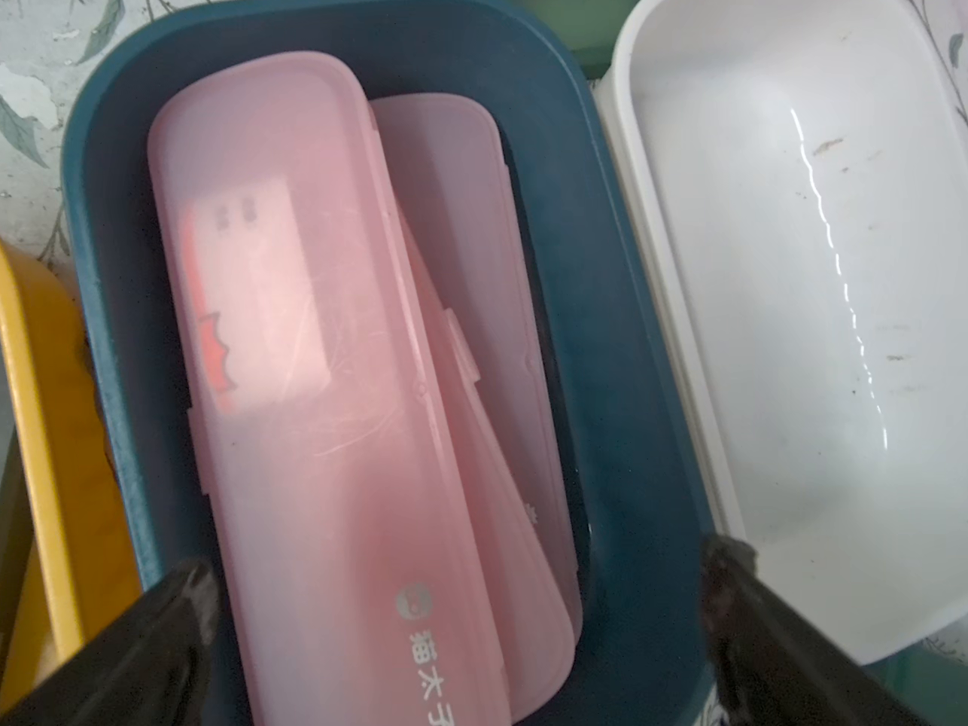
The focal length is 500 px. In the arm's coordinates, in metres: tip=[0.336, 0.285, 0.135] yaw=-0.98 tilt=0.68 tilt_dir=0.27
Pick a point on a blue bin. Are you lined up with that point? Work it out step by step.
Blue bin: pixel (421, 38)
Where the gripper would land if it went straight down: (413, 521)
Gap right in the picture ≈ 0.000 m
Gap up in the picture ≈ 0.154 m
Picture right, in the arm's axes = (cos(yaw), sin(yaw)) = (cos(-0.98), sin(-0.98)) = (0.557, -0.830)
Picture up, in the arm's axes = (-sin(yaw), cos(yaw)) = (0.830, 0.557)
Move = gap right * picture right + gap up * picture up = 0.000 * (0.557, -0.830) + 0.154 * (0.830, 0.557) = (0.128, 0.086) m
New position = tip + move = (0.336, 0.285) + (0.128, 0.086) = (0.464, 0.371) m
Length of the move = sqrt(0.128^2 + 0.086^2) = 0.154 m
Lined up (within 0.02 m)? 0.154 >= 0.02, so no
